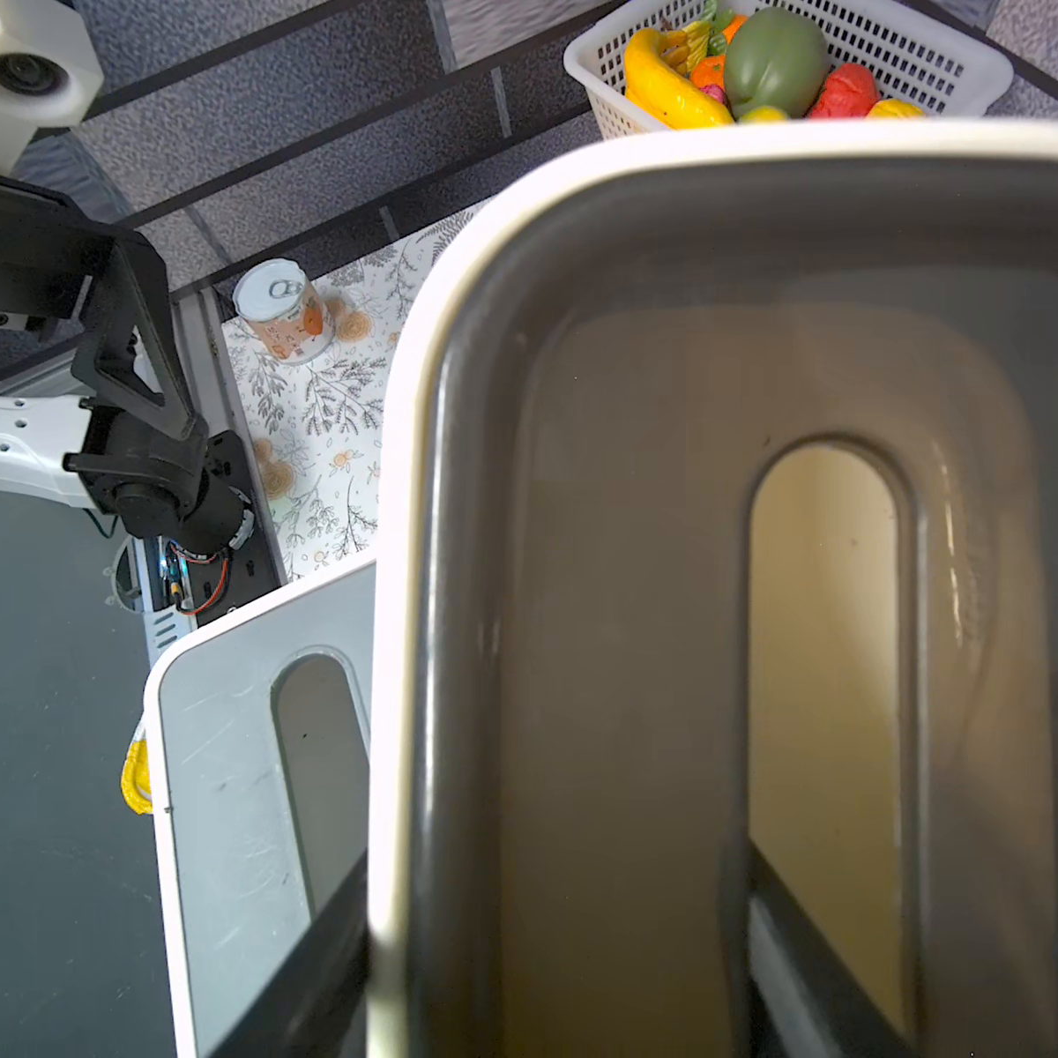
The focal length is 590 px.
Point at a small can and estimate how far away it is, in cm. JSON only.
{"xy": [277, 302], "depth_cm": 57.4}
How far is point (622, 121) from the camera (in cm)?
61.1
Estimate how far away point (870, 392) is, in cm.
8.3
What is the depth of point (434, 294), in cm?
7.4
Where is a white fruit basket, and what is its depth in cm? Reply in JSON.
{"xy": [935, 68], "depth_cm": 55.5}
